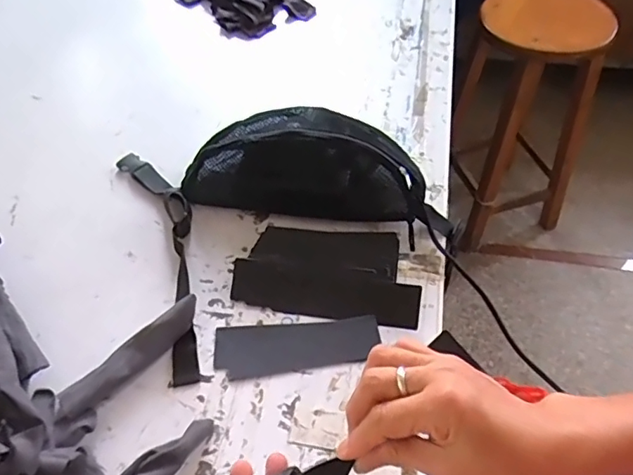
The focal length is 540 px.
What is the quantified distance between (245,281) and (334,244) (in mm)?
102

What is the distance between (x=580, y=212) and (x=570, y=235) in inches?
3.85

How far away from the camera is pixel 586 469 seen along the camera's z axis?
0.315 m

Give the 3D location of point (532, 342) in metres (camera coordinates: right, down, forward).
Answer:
(0.552, 0.268, 1.371)

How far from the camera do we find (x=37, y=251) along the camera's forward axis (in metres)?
0.621

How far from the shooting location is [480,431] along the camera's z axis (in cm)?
30.5

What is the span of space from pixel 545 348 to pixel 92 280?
115.8cm

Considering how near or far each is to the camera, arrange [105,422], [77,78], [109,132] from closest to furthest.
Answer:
[105,422] < [109,132] < [77,78]

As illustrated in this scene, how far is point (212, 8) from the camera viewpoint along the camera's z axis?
2.983 feet

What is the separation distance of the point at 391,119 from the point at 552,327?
3.018 feet

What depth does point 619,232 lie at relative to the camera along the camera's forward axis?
5.104 ft

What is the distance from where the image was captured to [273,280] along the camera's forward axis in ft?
1.858

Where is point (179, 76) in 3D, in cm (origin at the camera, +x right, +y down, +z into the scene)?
(-20.7, -24.3, 81.2)

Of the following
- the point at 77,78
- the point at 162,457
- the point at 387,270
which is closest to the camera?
the point at 162,457

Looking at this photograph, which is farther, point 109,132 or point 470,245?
point 470,245

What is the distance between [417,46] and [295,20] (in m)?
0.211

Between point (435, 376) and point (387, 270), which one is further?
point (387, 270)

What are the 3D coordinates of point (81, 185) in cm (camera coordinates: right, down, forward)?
(-30.3, -6.7, 69.2)

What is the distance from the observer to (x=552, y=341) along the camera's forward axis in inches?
54.11

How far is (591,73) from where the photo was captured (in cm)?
119.0

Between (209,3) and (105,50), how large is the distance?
0.626 ft

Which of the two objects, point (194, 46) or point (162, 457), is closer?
point (162, 457)

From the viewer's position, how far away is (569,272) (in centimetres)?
149.8
